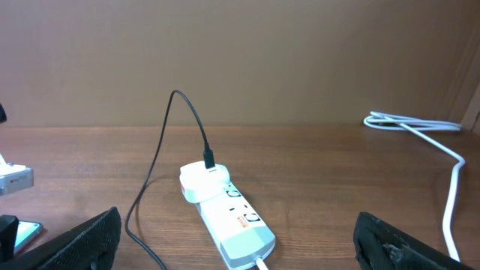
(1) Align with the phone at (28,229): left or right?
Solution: Left!
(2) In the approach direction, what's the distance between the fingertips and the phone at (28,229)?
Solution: Looks like 6.5 in.
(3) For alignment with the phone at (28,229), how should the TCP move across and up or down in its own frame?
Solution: Go 11.0 in to the left and 7.0 in down.
